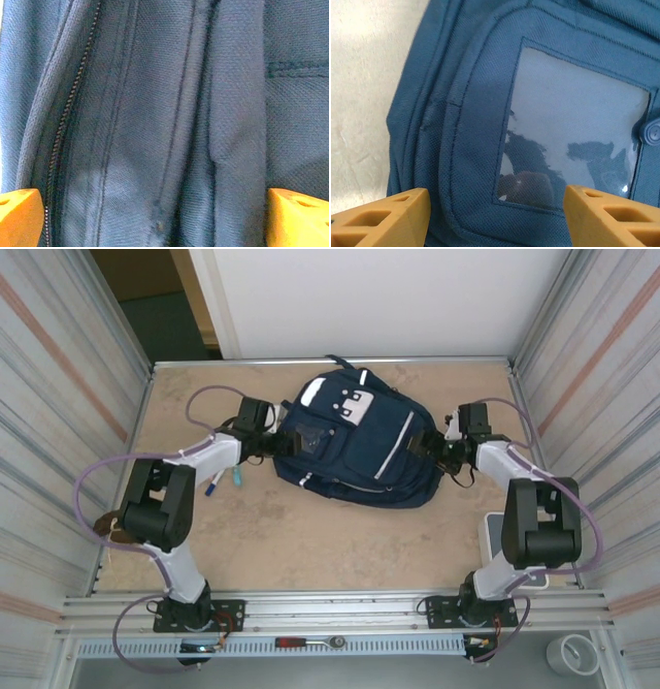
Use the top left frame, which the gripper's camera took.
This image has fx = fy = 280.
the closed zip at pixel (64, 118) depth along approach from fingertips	0.015 m.
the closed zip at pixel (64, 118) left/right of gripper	Left.
